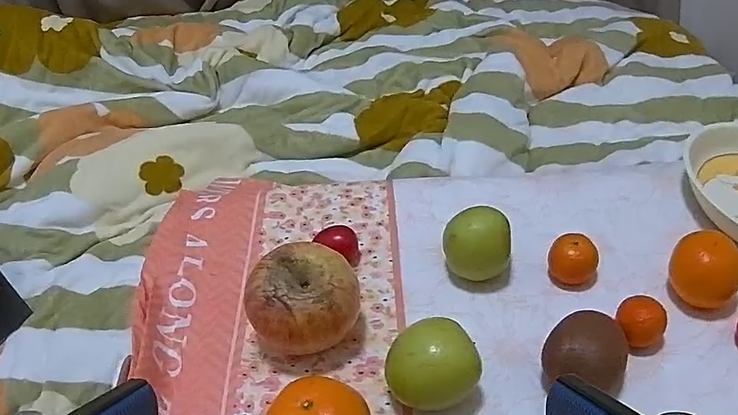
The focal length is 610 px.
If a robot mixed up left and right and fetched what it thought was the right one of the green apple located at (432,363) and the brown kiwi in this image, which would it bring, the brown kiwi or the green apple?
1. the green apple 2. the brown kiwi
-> 1
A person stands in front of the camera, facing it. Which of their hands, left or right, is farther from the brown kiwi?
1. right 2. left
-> 1
